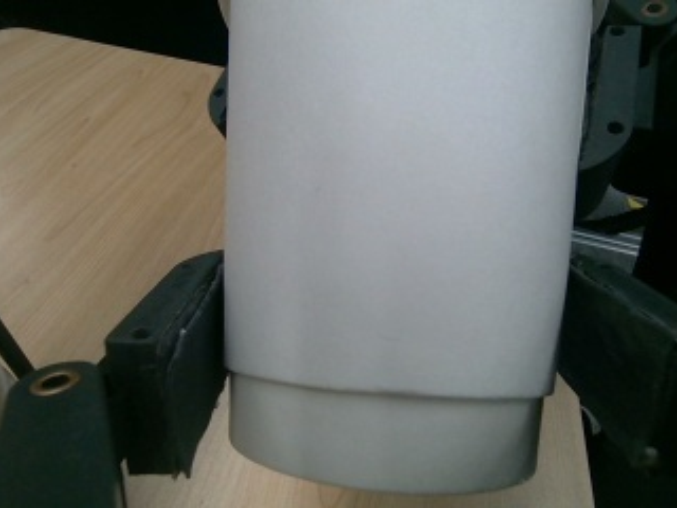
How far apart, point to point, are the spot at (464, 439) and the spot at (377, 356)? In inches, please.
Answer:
Somewhere around 0.7in.
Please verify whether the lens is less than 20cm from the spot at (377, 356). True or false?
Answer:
true
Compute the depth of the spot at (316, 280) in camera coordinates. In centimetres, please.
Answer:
6.8cm from the camera.
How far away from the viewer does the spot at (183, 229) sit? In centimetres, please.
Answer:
It's 33.1cm away.
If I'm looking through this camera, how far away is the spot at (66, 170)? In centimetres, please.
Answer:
35.9cm.
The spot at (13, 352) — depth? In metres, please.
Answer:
0.169m from the camera.
